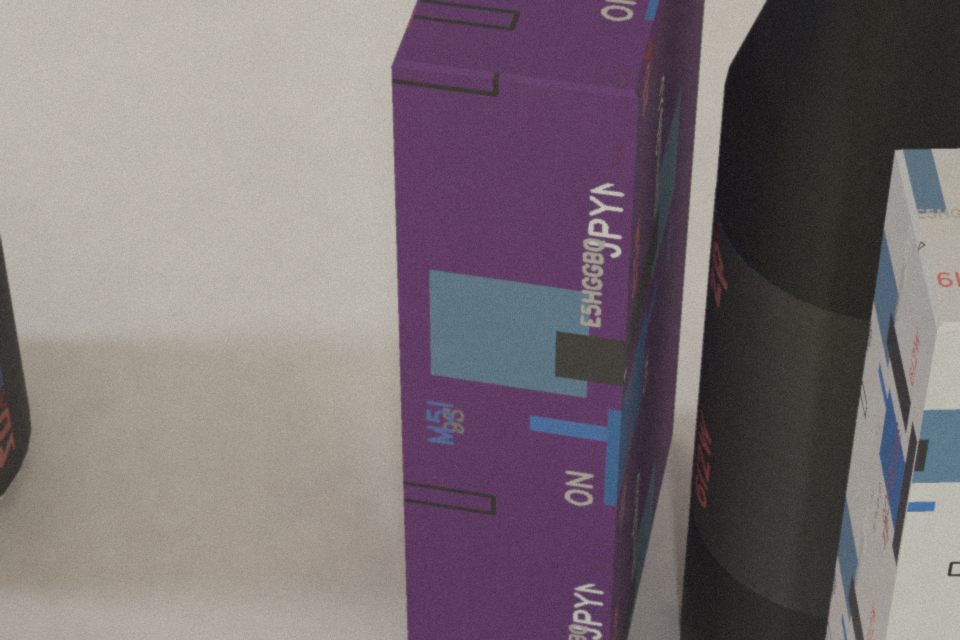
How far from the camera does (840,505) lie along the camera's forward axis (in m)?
0.45

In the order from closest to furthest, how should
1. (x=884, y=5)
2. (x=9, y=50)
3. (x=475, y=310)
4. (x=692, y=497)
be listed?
(x=884, y=5) < (x=475, y=310) < (x=692, y=497) < (x=9, y=50)

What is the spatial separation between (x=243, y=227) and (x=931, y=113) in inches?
9.87

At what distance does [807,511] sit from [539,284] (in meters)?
0.07

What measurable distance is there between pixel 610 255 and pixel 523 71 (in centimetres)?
3.7

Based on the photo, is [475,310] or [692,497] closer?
[475,310]

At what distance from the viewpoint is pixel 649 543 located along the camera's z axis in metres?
0.54

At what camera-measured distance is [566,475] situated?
45.0 cm

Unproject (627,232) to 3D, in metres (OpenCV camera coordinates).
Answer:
(0.024, -0.014, 0.409)

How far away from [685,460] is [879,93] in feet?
0.57

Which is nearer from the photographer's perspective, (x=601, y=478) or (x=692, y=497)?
(x=601, y=478)

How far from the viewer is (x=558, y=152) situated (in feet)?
1.32

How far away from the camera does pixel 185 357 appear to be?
58.2cm

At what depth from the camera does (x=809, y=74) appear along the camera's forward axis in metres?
0.41

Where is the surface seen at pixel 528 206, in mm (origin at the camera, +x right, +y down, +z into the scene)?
(8, -18, 410)

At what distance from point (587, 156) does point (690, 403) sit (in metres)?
0.18

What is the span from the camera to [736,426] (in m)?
0.46

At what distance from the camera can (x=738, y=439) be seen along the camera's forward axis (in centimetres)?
45.8

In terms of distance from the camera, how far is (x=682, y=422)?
56.7cm

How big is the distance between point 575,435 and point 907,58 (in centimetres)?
9.1

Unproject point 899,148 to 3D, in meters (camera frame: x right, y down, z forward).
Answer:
(0.066, -0.027, 0.402)

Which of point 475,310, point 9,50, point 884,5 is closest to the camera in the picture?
point 884,5

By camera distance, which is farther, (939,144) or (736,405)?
(736,405)
